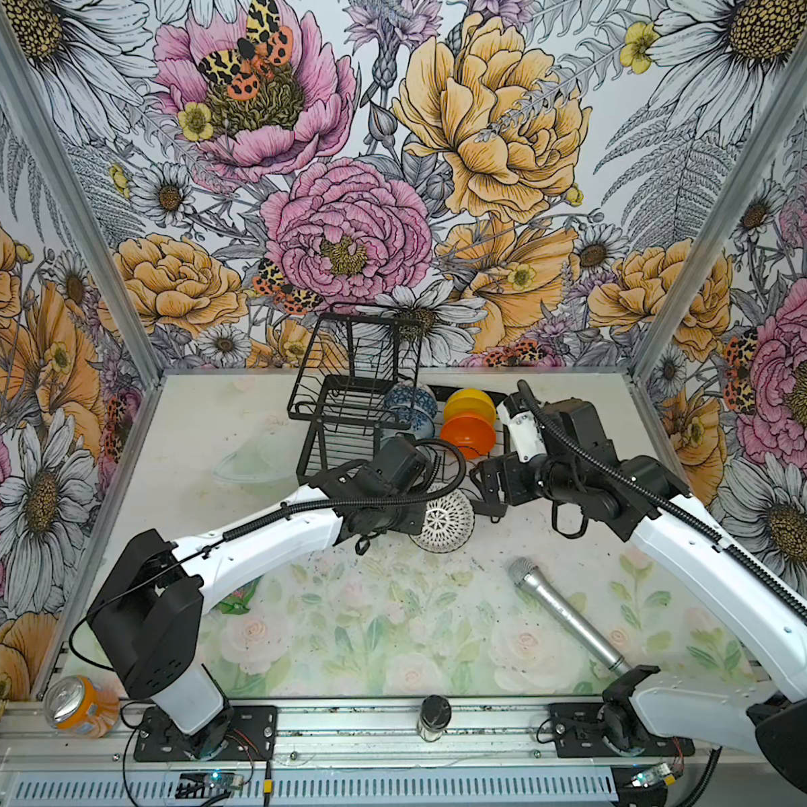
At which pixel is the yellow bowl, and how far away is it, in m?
(465, 399), 1.051 m
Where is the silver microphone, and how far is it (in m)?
(526, 573), 0.872 m
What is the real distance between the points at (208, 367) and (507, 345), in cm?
73.8
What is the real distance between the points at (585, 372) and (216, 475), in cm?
90.4
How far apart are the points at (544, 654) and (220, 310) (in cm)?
93.9
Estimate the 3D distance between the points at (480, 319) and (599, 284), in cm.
26.0
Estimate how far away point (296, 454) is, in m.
1.00
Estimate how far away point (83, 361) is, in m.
0.99
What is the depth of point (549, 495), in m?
0.65
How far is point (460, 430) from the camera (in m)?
1.03
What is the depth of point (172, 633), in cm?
43.5
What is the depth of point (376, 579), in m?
0.91
